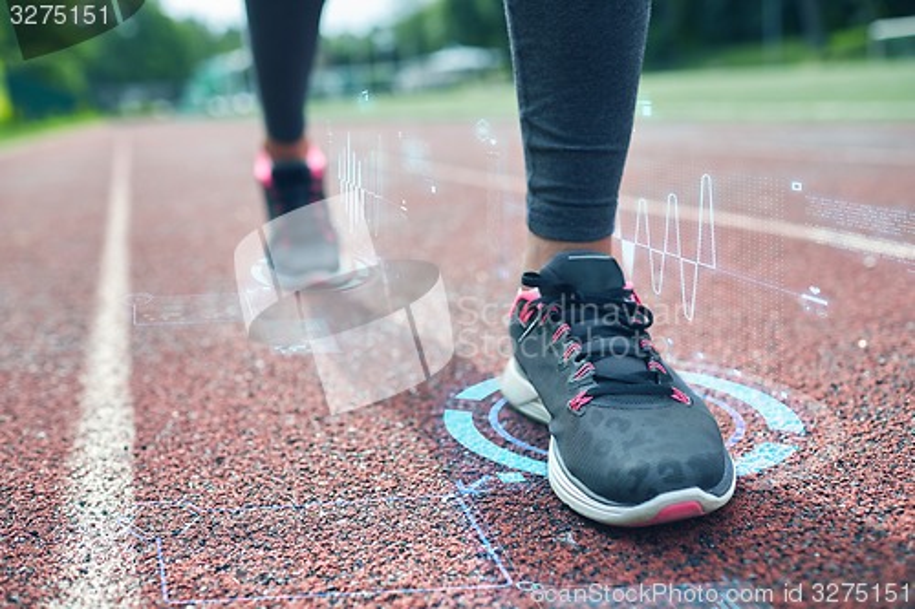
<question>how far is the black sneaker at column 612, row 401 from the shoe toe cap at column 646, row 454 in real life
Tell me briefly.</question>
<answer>Looks like 5.6 cm.</answer>
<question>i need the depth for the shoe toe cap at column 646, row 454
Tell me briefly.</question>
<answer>Close to 76.9 cm.</answer>
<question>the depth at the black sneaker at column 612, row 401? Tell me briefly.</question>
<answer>81.5 cm or so.</answer>
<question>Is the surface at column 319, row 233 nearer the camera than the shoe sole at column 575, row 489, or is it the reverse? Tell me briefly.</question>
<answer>The shoe sole at column 575, row 489 is closer to the camera.</answer>
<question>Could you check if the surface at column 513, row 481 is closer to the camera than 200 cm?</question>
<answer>Yes.</answer>
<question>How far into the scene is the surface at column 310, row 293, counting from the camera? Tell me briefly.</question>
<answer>It's 118.5 cm away.</answer>
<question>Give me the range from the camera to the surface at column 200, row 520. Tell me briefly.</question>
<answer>80.3 cm.</answer>
